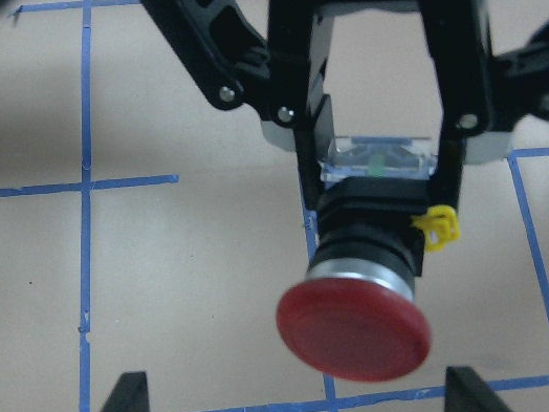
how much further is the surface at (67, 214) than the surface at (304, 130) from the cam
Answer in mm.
367 mm
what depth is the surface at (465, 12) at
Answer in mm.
107 mm
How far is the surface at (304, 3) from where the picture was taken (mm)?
118 mm
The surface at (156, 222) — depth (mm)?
518 mm
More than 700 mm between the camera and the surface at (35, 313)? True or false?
False
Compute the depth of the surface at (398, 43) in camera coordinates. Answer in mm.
591 mm
